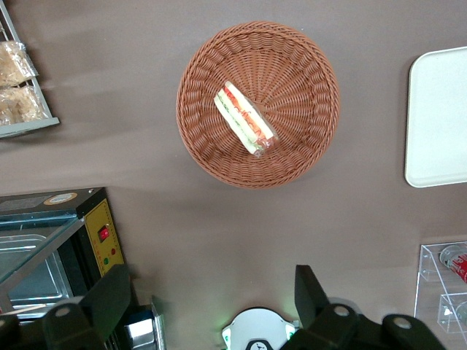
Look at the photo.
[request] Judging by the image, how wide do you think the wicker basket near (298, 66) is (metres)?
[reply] 0.292
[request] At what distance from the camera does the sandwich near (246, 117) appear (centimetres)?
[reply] 47.3
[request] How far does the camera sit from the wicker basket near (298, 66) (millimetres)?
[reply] 520
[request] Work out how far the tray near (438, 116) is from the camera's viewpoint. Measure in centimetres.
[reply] 55.2
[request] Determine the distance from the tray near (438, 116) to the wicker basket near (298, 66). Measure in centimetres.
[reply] 29.6
